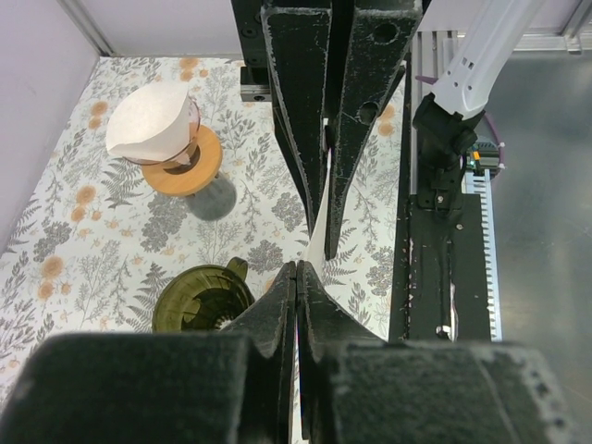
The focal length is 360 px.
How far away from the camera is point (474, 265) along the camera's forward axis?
549mm

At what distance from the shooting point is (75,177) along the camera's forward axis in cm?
71.9

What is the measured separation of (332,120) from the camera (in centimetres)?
15.0

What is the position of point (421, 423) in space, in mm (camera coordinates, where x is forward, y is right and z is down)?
(29, 10, 16)

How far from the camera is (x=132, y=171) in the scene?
707 millimetres

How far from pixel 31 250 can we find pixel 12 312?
4.44 inches

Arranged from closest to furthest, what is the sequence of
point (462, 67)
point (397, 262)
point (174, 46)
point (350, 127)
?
point (350, 127) → point (462, 67) → point (397, 262) → point (174, 46)

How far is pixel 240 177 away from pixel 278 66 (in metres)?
0.554

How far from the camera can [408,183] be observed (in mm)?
624

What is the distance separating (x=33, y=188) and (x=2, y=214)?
0.076 m

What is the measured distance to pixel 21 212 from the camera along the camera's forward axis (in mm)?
703

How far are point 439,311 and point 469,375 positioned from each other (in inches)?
21.50

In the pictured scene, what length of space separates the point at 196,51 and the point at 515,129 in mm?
712

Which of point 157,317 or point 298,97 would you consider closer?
point 298,97

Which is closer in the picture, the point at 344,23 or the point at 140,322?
the point at 344,23

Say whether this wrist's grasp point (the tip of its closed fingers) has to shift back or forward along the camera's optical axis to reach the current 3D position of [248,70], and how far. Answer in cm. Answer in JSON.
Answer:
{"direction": "forward", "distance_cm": 3.9}

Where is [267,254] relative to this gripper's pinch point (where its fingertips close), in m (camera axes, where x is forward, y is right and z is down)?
(0.453, -0.054, 0.033)

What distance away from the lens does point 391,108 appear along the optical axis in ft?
2.255

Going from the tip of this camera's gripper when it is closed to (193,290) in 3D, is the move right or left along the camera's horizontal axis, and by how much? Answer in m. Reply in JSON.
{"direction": "left", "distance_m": 0.116}

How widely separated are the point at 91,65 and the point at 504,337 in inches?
39.69

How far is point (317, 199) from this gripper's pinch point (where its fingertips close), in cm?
3.8

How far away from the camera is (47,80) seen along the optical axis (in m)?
0.746

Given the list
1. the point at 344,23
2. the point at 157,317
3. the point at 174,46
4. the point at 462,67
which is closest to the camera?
the point at 344,23

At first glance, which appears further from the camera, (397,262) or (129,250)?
(129,250)

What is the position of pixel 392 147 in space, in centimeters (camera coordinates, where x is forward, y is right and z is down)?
(65.4, 16.4, -13.6)

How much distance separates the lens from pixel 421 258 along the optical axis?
565 millimetres

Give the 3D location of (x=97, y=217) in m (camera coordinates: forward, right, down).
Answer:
(0.674, -0.382, -0.010)
